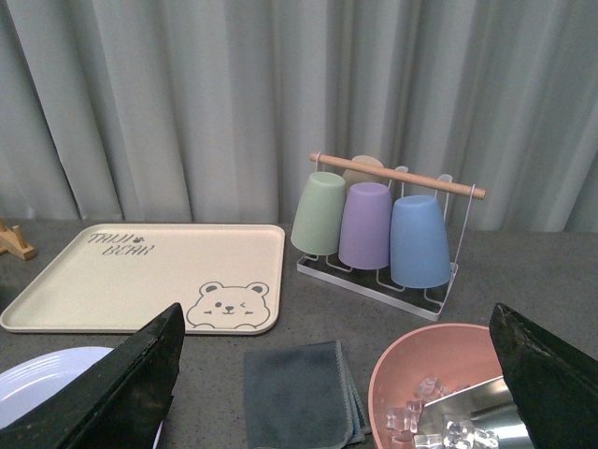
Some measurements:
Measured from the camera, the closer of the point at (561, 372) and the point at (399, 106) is the point at (561, 372).
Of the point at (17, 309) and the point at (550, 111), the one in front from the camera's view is the point at (17, 309).
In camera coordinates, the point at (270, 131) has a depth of 67 cm.
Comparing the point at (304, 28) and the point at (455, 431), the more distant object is the point at (304, 28).
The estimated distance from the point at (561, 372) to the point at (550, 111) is 72 cm.
